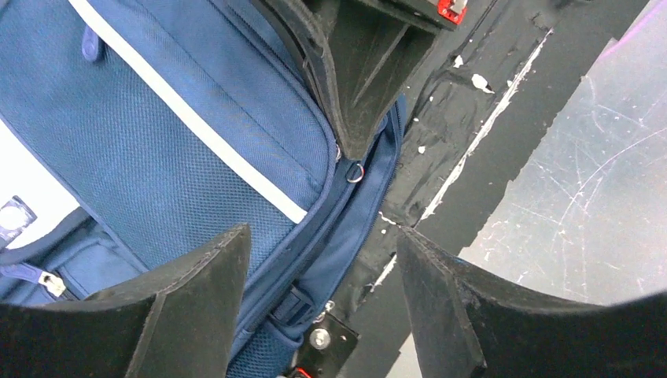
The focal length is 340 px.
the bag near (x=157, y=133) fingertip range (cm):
13.6
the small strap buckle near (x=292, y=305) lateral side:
left
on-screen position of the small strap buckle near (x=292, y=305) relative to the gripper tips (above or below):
below
